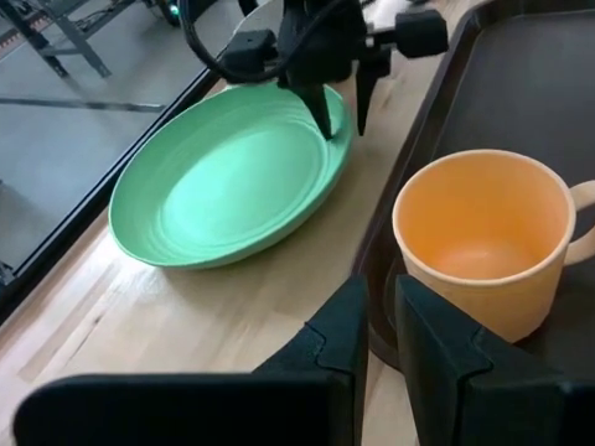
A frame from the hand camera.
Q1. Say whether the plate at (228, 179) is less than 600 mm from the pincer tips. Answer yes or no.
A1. yes

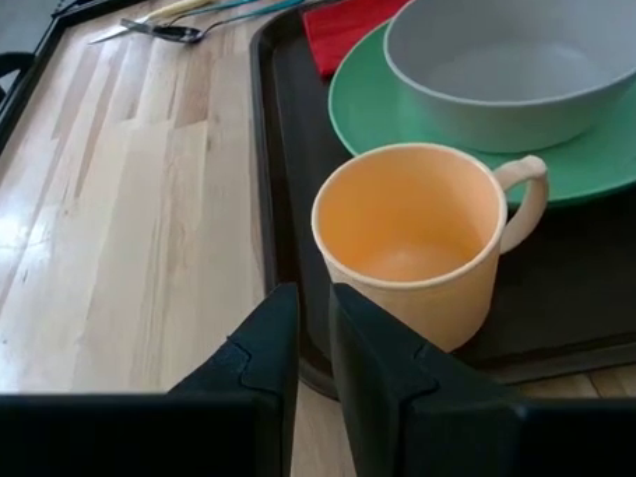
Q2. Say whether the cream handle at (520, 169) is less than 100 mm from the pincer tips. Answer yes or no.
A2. no

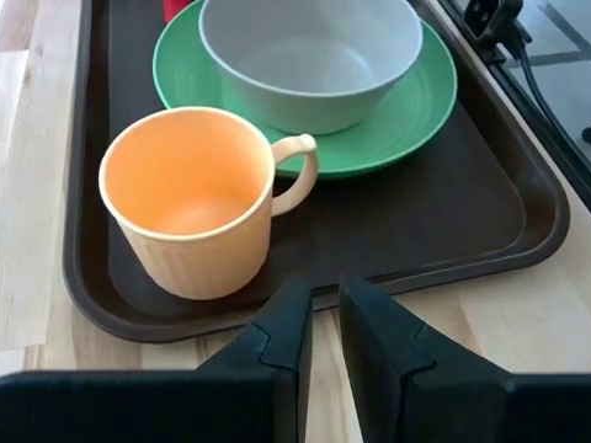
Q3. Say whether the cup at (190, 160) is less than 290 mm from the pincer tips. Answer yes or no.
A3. yes

